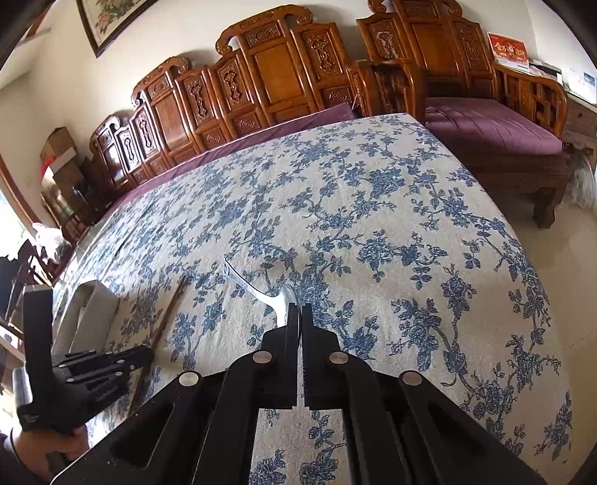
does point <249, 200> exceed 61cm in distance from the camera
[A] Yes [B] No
[B]
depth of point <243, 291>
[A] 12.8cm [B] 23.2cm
[B]
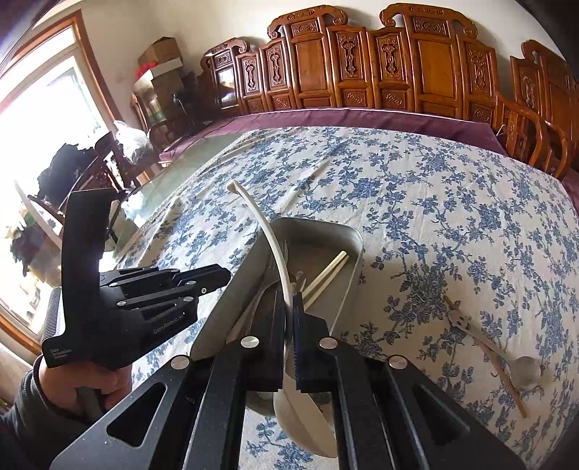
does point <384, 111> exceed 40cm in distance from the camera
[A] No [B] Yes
[B]
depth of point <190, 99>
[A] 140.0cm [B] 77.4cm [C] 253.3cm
[A]
